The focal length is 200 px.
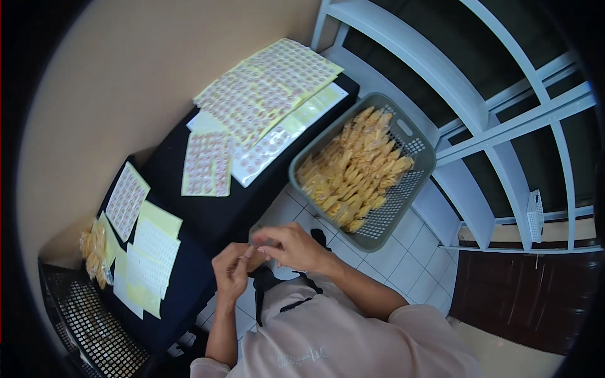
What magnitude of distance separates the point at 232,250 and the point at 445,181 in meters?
1.21

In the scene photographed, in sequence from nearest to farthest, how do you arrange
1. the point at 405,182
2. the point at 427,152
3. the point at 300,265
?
the point at 300,265, the point at 427,152, the point at 405,182

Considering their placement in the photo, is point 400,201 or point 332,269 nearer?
point 332,269

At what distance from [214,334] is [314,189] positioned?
0.58m

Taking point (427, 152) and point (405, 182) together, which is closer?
point (427, 152)

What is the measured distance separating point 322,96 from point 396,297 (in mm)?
638

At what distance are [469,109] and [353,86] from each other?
19.66 inches

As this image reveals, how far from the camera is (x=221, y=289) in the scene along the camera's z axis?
305mm

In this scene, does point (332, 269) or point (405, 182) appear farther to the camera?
point (405, 182)

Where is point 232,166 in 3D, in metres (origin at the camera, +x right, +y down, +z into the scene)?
(-0.239, -0.097, 0.535)

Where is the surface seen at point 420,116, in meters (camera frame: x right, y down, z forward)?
(0.665, -0.508, 0.992)

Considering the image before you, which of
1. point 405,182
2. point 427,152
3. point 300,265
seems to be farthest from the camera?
point 405,182

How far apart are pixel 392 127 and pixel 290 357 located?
0.93m

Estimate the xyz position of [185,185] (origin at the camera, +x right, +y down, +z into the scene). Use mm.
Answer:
(-395, -41, 508)

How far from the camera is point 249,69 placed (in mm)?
570

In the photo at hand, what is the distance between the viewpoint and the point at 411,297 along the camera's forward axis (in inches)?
57.77

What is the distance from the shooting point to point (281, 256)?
317mm

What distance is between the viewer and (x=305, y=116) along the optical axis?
59.5 cm

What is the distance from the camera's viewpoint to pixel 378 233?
2.358 ft

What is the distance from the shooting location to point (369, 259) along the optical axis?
1.44 metres

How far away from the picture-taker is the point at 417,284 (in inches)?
58.61

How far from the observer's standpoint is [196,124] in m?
0.53

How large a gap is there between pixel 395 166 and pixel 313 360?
82.1 centimetres
